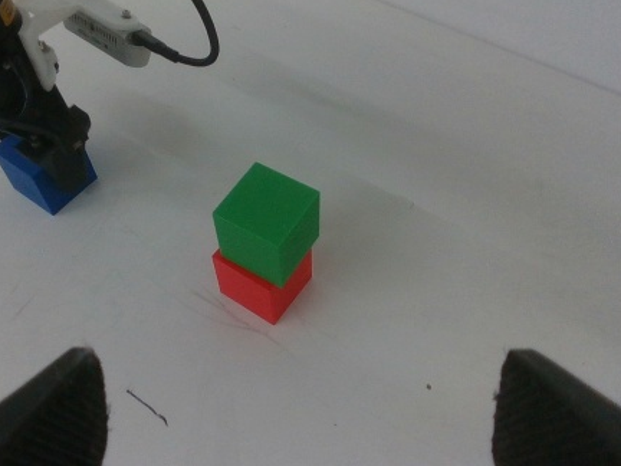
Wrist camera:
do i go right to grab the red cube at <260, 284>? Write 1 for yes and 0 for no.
0
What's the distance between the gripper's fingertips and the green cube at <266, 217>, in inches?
roughly 11.3 inches
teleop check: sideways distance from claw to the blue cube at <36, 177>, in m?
left 0.189 meters
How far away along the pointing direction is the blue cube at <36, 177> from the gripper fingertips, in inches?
roughly 15.3 inches
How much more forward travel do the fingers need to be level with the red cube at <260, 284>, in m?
roughly 0.301 meters
